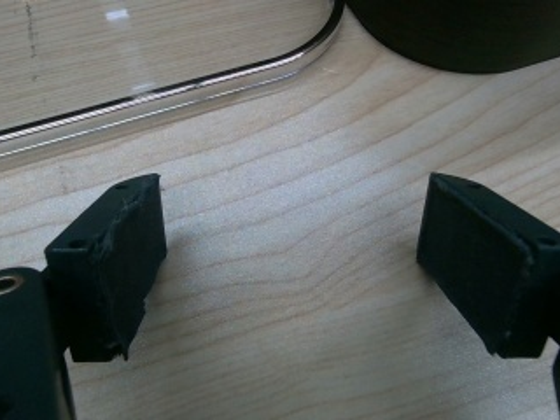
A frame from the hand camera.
The camera is separated from the surface at <503, 172> by 121 mm.
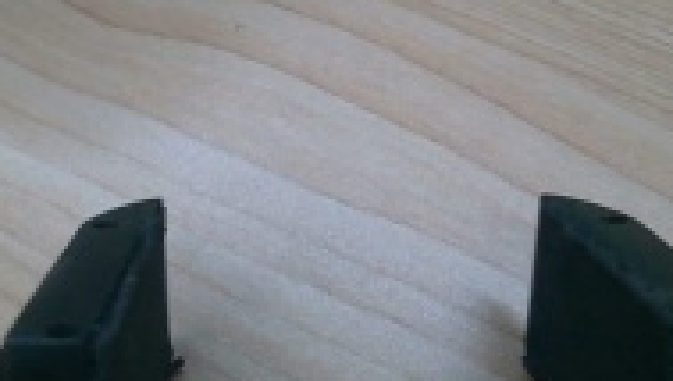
The camera is separated from the surface at <464, 129> by 131 mm.
